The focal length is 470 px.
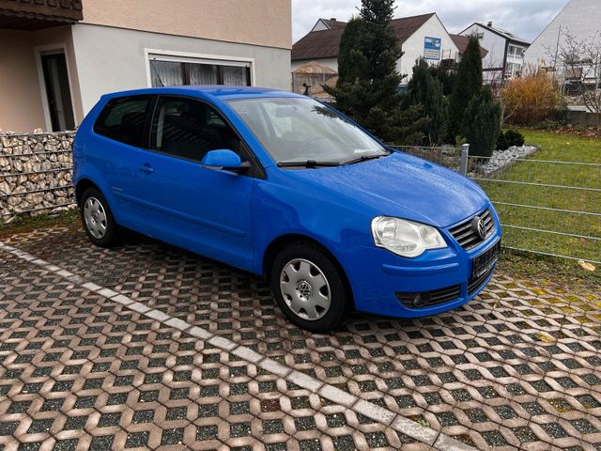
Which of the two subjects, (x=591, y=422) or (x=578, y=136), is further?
(x=578, y=136)

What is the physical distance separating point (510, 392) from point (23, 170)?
6.68 metres

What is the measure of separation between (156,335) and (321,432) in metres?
1.58

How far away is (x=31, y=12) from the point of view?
7.37 meters

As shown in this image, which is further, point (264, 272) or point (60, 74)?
point (60, 74)

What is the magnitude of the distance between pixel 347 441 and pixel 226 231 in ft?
6.42

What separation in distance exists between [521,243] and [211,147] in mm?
3675

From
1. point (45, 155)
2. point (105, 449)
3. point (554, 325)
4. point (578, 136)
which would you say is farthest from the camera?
point (578, 136)

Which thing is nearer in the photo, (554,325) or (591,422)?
(591,422)

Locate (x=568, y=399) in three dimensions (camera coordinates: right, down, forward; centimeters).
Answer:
(164, 106, 286)

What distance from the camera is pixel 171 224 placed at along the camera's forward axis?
14.3 feet

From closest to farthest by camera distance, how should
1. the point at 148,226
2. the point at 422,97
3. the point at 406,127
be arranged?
the point at 148,226 → the point at 406,127 → the point at 422,97

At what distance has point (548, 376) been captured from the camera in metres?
3.09

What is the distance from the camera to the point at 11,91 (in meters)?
9.08

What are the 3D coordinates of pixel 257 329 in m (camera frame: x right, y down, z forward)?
(-0.33, 0.80, 3.63)

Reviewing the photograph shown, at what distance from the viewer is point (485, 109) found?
9992 mm

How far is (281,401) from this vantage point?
2816 mm

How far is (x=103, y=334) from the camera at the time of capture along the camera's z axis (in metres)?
3.57

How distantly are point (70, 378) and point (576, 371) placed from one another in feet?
11.0

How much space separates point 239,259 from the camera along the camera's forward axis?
3.88 m

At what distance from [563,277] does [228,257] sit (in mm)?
3312

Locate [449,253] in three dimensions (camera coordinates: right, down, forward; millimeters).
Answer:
(1008, 188, 3174)

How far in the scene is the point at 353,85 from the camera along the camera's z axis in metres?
9.84
